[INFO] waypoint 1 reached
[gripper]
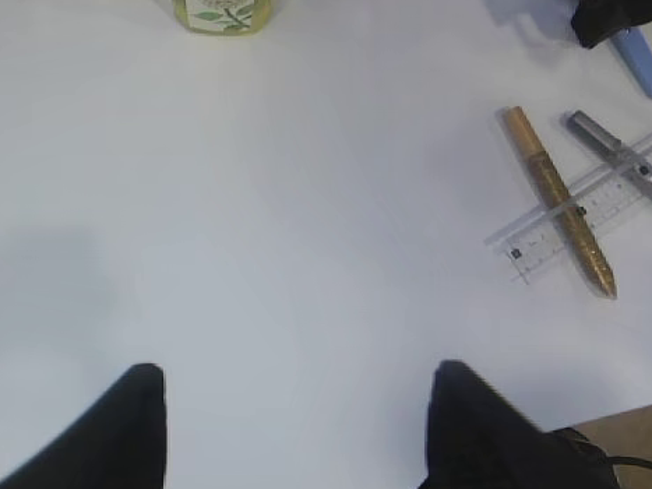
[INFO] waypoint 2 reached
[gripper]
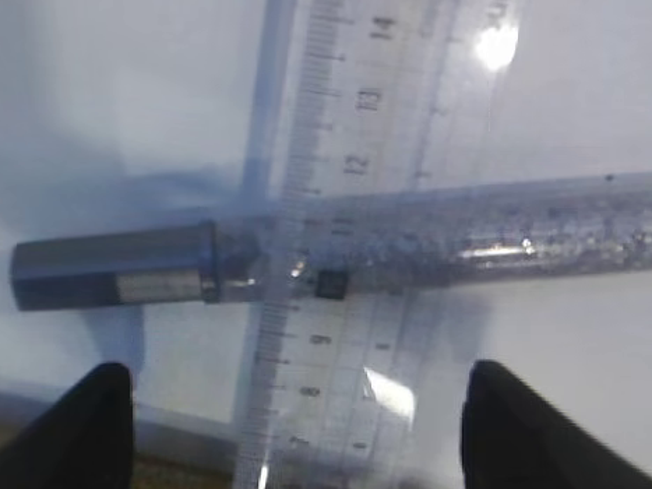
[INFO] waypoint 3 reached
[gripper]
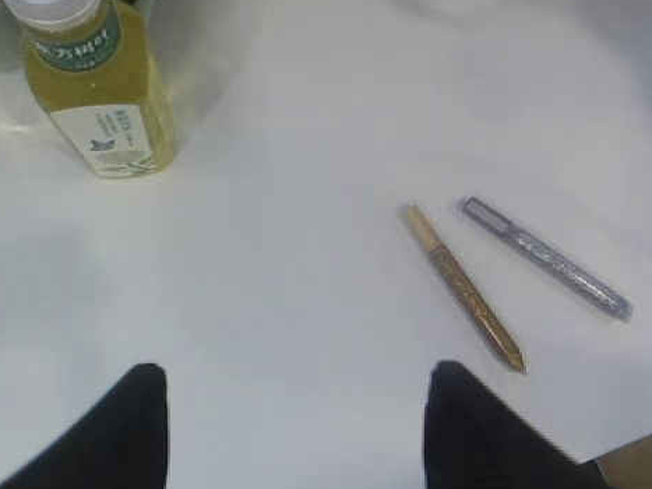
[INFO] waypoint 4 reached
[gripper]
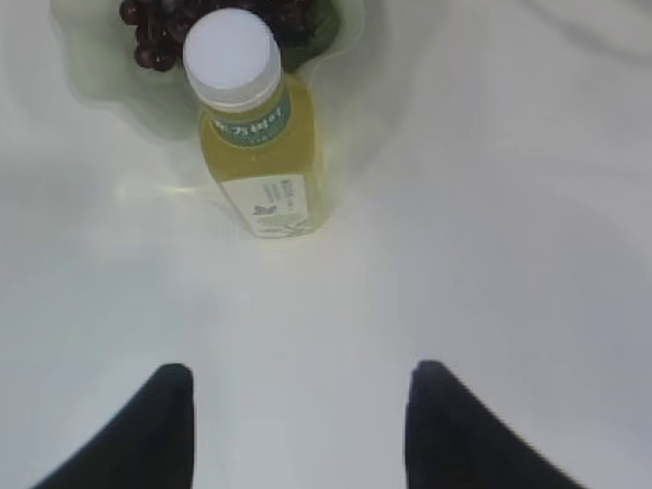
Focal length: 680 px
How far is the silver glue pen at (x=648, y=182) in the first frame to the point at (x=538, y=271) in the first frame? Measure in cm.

9.0

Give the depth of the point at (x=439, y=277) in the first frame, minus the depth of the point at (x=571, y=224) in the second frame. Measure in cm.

30.1

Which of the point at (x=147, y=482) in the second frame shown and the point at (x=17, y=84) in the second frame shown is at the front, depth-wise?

point at (x=17, y=84) in the second frame shown

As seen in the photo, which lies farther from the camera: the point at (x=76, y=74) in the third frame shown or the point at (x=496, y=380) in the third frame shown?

point at (x=496, y=380) in the third frame shown

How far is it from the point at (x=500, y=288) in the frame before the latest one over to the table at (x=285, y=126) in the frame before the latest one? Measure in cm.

18.3

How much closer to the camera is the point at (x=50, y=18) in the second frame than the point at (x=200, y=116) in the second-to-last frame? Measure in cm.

36.7

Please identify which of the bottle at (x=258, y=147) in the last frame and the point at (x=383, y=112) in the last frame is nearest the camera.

bottle at (x=258, y=147) in the last frame

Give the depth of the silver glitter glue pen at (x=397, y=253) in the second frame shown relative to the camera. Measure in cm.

11.2

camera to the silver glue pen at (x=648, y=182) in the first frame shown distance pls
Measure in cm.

43.8

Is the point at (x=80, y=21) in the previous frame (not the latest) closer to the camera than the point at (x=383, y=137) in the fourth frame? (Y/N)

Y

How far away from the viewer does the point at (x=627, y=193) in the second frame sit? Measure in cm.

11.6

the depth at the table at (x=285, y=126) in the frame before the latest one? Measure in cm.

47.5

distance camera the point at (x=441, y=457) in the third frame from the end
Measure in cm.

14.1

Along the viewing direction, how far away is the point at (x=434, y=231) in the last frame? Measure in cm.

46.9

